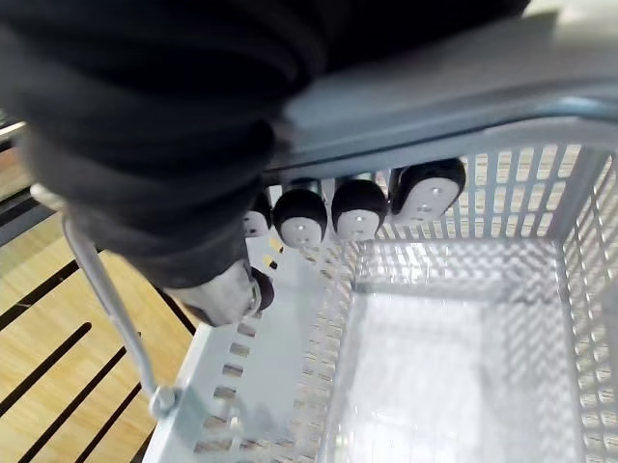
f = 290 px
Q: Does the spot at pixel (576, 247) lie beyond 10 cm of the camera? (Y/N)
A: Y.
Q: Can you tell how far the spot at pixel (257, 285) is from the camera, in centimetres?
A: 10.7 cm.
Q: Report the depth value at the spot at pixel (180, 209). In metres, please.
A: 0.057 m.
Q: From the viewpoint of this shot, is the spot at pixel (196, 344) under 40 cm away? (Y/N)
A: Y.
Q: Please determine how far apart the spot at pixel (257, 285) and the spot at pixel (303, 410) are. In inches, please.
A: 8.7 in.
